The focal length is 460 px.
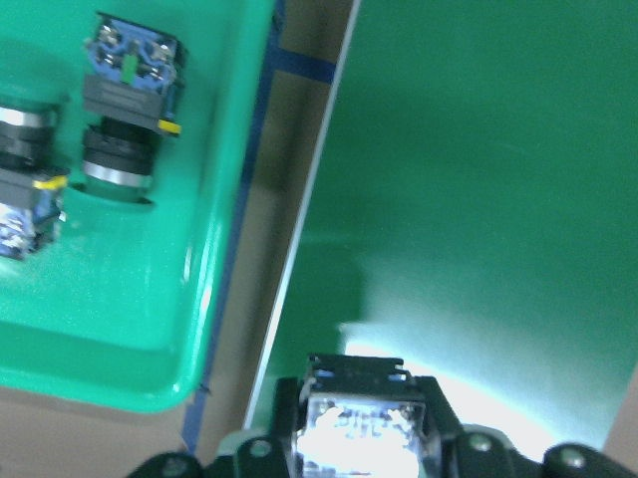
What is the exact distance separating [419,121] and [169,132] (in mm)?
111

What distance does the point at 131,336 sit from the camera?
0.246 meters

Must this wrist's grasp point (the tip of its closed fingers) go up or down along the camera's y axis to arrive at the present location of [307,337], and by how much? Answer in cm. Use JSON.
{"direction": "up", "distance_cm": 2.0}

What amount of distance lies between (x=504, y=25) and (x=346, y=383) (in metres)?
0.134

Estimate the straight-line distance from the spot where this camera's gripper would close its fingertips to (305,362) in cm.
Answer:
3.2

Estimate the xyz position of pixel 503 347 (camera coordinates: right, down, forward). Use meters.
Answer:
(0.073, 0.045, 0.187)

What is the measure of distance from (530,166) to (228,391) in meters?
0.194

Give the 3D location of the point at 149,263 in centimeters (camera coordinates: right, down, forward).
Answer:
(-9.1, 1.4, 23.8)

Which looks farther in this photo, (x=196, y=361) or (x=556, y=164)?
(x=196, y=361)

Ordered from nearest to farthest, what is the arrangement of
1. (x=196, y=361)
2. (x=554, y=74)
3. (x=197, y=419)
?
(x=554, y=74), (x=196, y=361), (x=197, y=419)

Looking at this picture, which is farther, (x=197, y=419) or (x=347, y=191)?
(x=197, y=419)

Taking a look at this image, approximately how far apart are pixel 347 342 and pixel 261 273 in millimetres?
79

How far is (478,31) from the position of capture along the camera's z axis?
162 millimetres

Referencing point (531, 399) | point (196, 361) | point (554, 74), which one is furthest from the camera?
point (196, 361)

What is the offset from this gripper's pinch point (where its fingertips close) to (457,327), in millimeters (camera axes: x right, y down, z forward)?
(42, -23, 25)

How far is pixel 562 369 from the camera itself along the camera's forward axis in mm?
190

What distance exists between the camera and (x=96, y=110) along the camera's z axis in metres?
0.196

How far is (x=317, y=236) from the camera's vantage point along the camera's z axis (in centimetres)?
17.4

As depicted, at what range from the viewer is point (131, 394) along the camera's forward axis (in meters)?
0.231

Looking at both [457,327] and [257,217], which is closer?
[457,327]

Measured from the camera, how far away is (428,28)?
16.1 centimetres

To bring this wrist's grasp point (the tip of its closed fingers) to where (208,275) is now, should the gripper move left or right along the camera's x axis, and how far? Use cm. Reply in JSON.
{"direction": "left", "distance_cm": 6.5}

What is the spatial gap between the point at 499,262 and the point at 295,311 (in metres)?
0.082

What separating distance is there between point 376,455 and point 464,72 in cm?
13.0

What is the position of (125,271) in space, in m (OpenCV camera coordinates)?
(-0.103, 0.018, 0.239)

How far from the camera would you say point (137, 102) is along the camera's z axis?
195 millimetres

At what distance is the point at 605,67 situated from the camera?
167 mm
